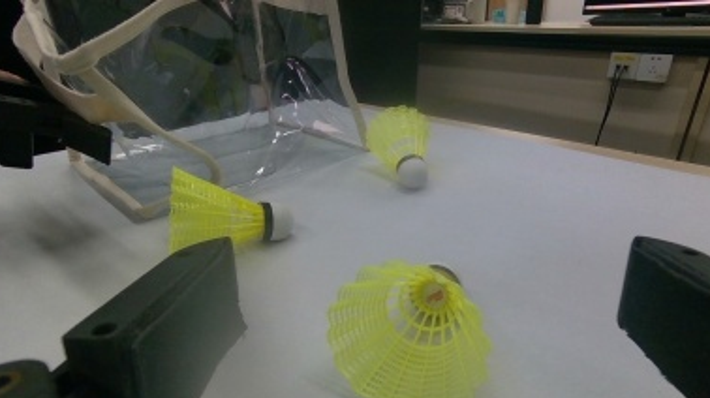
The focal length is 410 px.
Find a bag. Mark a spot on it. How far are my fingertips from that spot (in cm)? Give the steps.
Where the fingertips would meet: at (424, 248), depth ≈ 11.2 cm
Bag: at (241, 68), depth ≈ 40.9 cm
Ahead = object depth − fingertip depth = 40.9 − 11.2 = 29.7 cm
Right of the fingertips ≈ -16.0 cm
Down from the fingertips ≈ -16.4 cm
Distance = √(ahead² + right² + down²) = √(29.7² + (-16.0)² + (-16.4)²) = 37.5 cm
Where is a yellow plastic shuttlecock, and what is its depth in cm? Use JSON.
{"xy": [410, 344], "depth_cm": 18.9}
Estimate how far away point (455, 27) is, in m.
1.79
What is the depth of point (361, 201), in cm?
34.4
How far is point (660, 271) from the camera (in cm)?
8.0
